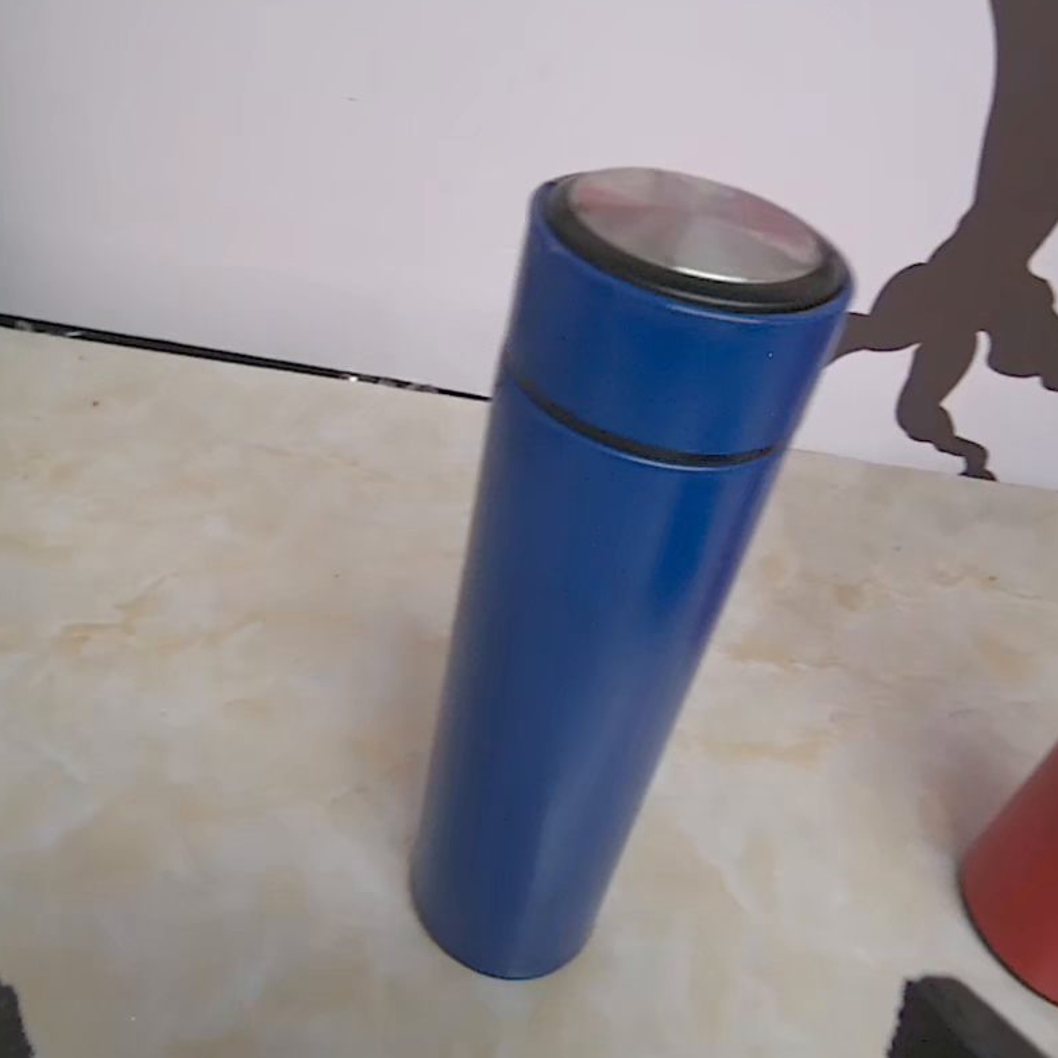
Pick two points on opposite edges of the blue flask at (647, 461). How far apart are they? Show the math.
True span ≈ 21.8 cm
Edges: (544, 973), (704, 179)
Span in the image = √((704 - 544)² + (973 - 179)²) = 810 px
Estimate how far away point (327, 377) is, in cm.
56.6
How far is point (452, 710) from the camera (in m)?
0.244
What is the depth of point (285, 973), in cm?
27.9
